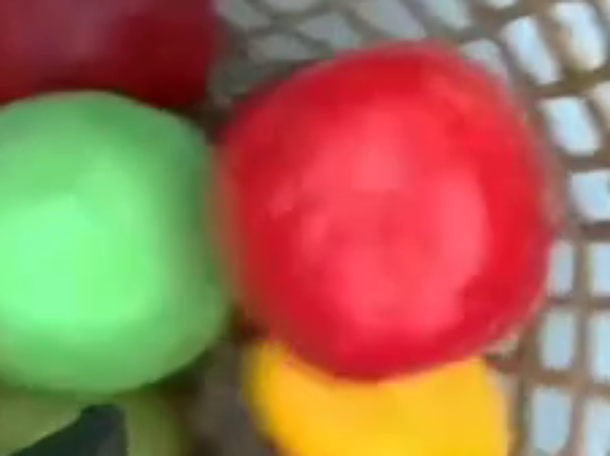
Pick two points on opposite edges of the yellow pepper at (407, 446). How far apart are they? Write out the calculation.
True span ≈ 6.9 cm
Edge pixels: (266, 435), (506, 454)
Span in pixels = √((506 − 266)² + (454 − 435)²) = 241 px
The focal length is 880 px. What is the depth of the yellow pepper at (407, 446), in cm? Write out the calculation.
Distance from the camera = focal length × true span / span in pixels = 880 × 6.9 / 241 = 25.2 cm
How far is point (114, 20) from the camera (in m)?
0.248
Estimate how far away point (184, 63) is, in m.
0.260
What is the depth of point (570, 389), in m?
0.282
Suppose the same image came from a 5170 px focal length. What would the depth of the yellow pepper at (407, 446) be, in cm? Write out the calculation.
Distance from the camera = focal length × true span / span in pixels = 5170 × 6.9 / 241 = 148.0 cm
